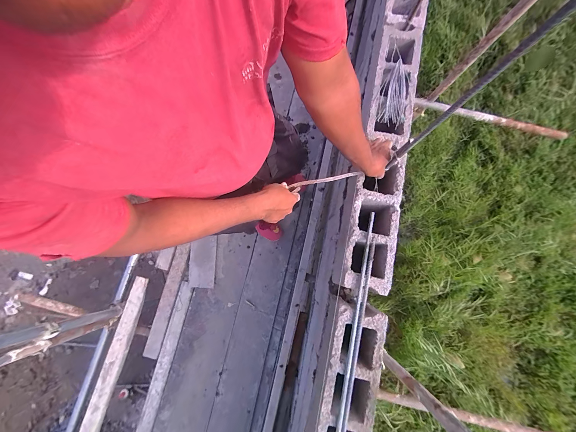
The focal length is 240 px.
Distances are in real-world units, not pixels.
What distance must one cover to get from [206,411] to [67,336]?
79.2cm

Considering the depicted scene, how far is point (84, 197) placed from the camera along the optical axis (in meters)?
0.23

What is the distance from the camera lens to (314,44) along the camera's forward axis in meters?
0.29

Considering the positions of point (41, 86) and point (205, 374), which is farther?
point (205, 374)

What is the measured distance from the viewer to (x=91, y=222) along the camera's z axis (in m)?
0.27

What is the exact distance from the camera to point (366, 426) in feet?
1.87

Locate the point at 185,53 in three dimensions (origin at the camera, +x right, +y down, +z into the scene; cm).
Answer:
(-8.1, -12.9, 19.4)

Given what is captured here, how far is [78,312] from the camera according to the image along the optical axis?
4.952 ft

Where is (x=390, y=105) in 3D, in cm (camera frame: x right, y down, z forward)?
(29.9, -32.4, 71.2)

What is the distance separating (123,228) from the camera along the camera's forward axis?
1.023 ft

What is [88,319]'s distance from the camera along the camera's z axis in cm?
123.4

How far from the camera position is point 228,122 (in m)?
0.30

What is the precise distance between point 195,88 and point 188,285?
54.54 inches

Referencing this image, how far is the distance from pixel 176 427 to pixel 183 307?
0.59 m

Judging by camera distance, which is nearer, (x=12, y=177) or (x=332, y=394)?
(x=12, y=177)

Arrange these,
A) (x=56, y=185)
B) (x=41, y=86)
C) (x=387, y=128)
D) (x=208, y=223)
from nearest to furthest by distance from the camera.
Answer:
(x=41, y=86) < (x=56, y=185) < (x=208, y=223) < (x=387, y=128)

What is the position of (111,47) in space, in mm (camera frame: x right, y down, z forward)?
(-111, -106, 153)

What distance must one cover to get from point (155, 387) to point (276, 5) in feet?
5.59

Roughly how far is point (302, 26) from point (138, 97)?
19.5 centimetres

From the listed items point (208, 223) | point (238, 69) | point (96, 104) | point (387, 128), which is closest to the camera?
point (96, 104)

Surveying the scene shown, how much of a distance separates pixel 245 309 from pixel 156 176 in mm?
1248

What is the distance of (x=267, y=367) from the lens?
1.31 metres

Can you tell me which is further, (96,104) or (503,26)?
(503,26)
